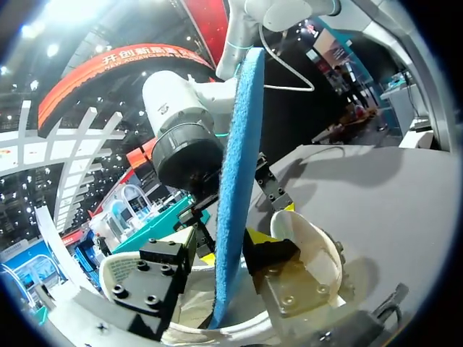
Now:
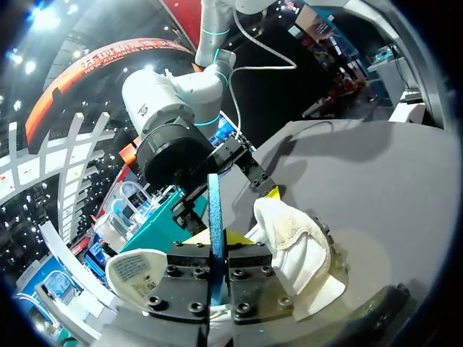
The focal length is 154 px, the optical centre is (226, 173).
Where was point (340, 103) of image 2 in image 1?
[350, 132]
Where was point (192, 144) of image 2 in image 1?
[212, 148]
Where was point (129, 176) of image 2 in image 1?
[132, 180]
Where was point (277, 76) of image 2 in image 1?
[291, 99]
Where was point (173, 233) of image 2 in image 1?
hidden
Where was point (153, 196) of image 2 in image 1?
[153, 204]
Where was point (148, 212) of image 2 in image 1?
[146, 218]
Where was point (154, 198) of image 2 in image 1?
[154, 206]
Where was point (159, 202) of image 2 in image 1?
[159, 211]
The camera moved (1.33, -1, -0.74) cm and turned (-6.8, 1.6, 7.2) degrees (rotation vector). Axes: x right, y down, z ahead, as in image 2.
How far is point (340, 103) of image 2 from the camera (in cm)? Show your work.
Match in image 1: (350, 132)
Lens distortion: too large to triangulate
Estimated depth ≈ 225.7 cm
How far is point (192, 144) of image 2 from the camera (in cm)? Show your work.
Match in image 1: (212, 148)
Lens distortion: small
Corrected for the turn = (212, 148) rotated by (6.8, -1.6, -7.2) degrees = (203, 131)
Shift in y = 131 − 144 = -13 px
Pixels from centre = 131 − 173 = -42 px
Depth = (focal length × move down − pixels from centre × move ahead) ÷ shift = (154 × (-1) − (-42) × (-0.74)) ÷ (-13) = (-154 − 31.08) ÷ (-13) = -185.08 ÷ (-13) = 14.2 cm
